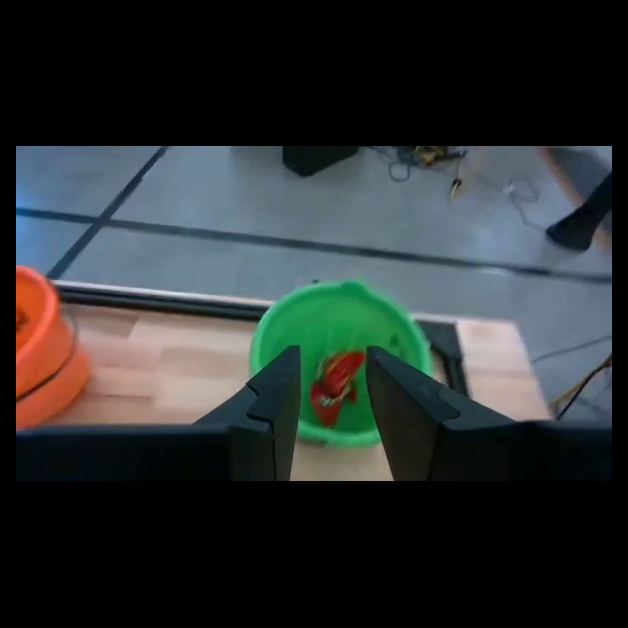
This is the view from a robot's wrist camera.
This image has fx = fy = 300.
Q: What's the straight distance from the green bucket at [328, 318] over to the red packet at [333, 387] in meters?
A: 0.08 metres
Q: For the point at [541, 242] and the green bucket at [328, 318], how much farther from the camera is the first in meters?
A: 1.55 metres
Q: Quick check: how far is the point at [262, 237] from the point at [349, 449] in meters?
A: 1.61 metres
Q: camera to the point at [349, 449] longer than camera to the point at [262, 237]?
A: no
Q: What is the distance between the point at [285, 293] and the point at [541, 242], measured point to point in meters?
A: 1.66 metres
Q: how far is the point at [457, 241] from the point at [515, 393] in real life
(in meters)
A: 1.68 metres
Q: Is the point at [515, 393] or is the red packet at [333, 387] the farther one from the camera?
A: the point at [515, 393]
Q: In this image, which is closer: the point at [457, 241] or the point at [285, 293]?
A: the point at [285, 293]
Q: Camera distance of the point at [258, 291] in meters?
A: 1.56 metres
